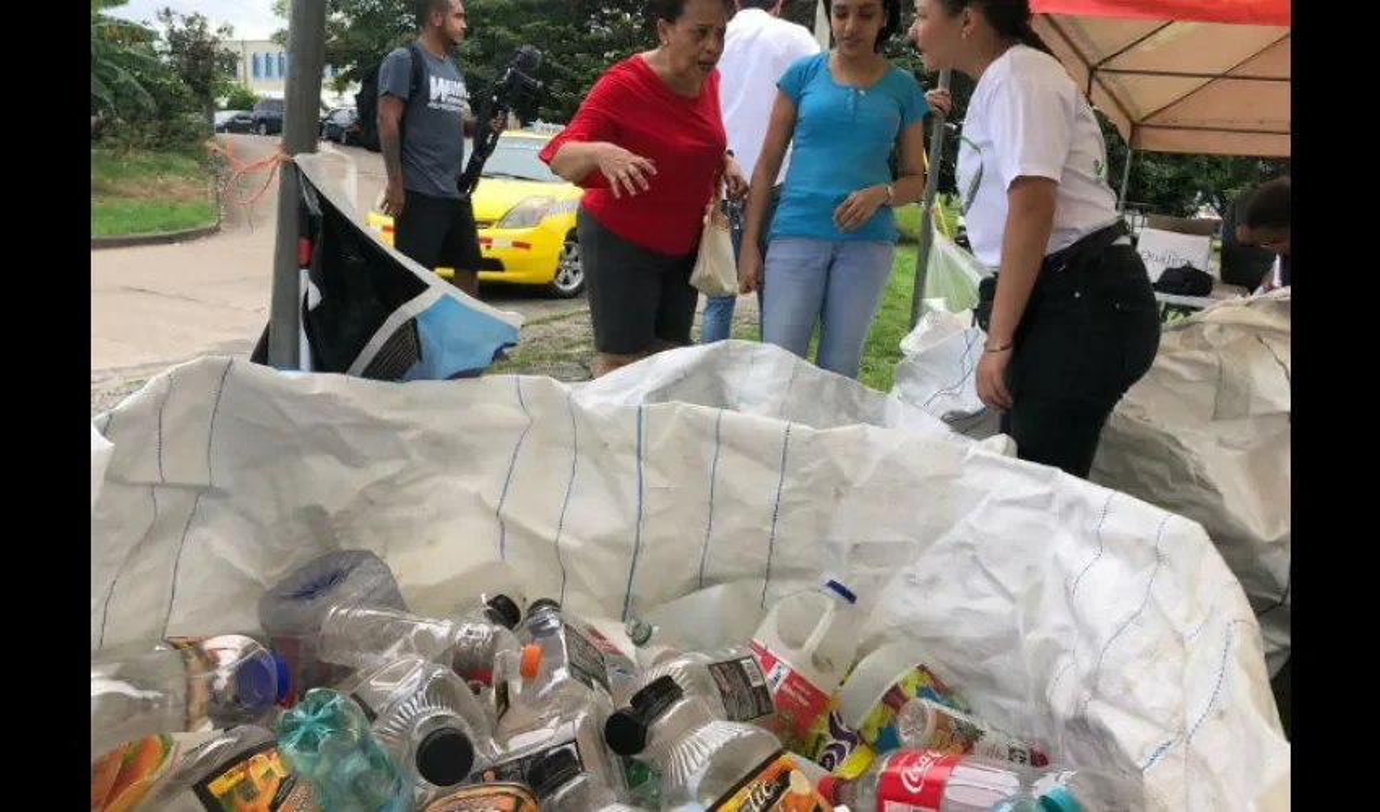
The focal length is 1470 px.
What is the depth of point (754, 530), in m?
2.342
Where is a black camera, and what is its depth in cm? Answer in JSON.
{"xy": [500, 106], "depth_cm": 441.6}
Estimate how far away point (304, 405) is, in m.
2.203
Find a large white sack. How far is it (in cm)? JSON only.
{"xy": [1220, 444], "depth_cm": 284.0}
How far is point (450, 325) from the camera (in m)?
2.270
